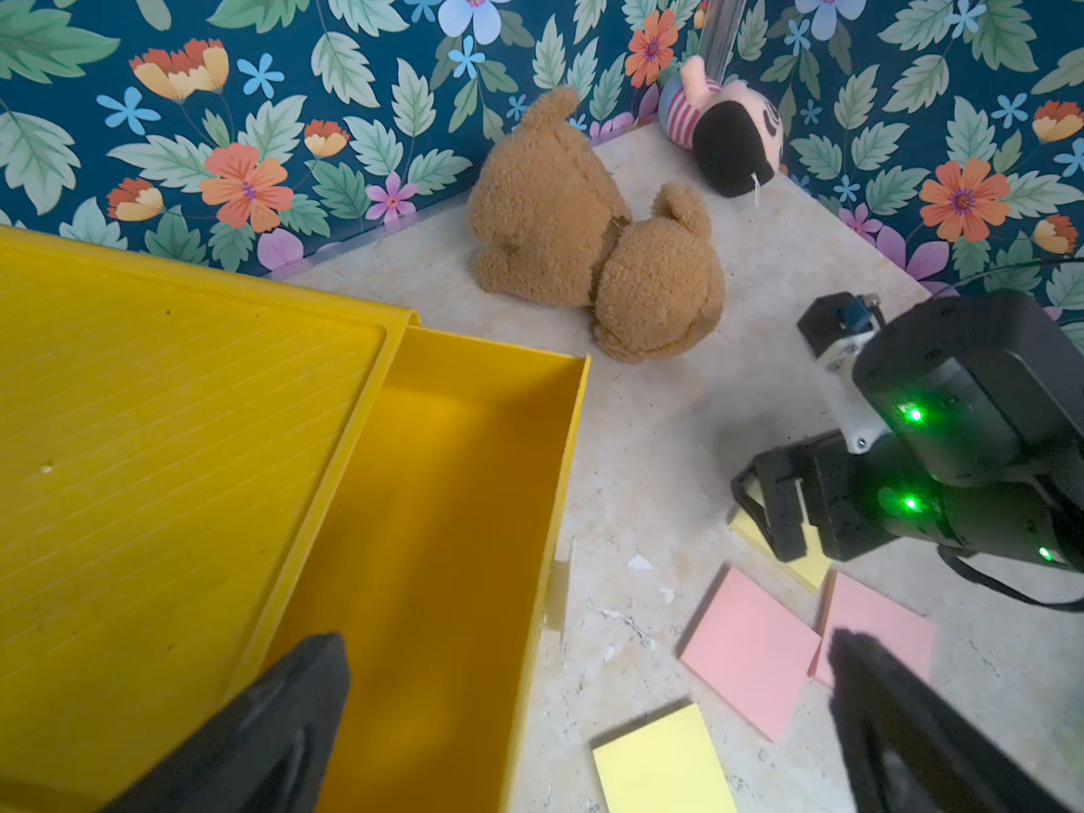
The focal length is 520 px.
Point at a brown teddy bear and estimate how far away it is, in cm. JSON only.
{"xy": [567, 253], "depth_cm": 43.8}
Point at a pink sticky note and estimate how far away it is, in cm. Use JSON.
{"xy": [751, 647], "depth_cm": 37.7}
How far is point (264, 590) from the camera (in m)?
0.17
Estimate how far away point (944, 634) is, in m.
0.40
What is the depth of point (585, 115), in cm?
66.6
